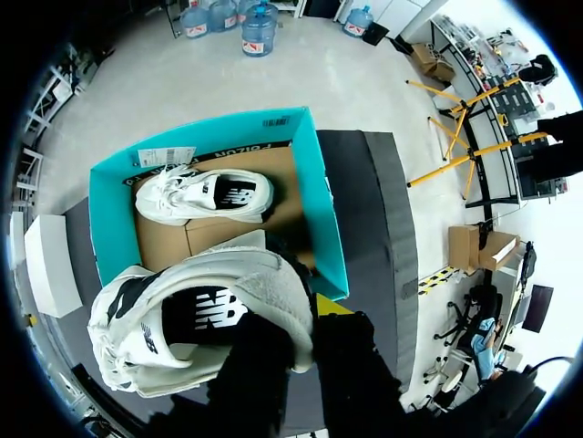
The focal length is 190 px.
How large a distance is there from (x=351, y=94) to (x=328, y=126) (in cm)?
43.4

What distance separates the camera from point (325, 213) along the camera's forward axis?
27.2 centimetres

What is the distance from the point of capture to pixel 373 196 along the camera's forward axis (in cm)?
43.7

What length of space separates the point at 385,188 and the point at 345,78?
4.745 feet

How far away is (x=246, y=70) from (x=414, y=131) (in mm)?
1550

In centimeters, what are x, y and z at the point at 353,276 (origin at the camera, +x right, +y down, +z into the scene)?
(11.2, 11.9, 42.2)

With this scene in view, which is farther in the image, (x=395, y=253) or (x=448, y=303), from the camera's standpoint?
(x=448, y=303)

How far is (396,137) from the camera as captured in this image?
4.467 feet

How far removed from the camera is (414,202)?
1370mm

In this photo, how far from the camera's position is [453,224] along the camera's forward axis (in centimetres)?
149.3

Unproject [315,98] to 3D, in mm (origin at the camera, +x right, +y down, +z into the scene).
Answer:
(78, -955, 1221)

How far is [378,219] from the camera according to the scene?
439 mm

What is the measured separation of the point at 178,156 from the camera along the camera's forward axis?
0.919 ft

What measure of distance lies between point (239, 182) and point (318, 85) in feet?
4.547

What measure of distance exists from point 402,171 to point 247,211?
0.416 m

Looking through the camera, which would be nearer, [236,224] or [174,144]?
[174,144]

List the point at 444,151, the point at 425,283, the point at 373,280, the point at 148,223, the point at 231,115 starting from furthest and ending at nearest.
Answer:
the point at 444,151 > the point at 425,283 > the point at 373,280 > the point at 148,223 > the point at 231,115

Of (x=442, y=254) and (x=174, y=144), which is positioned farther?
(x=442, y=254)

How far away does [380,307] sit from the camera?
43.9 cm

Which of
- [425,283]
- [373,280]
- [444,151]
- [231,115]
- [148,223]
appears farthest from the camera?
[444,151]

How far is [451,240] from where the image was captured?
1.440 meters

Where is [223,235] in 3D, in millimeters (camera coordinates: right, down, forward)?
(-163, 23, 357)

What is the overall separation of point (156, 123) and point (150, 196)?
1285 mm
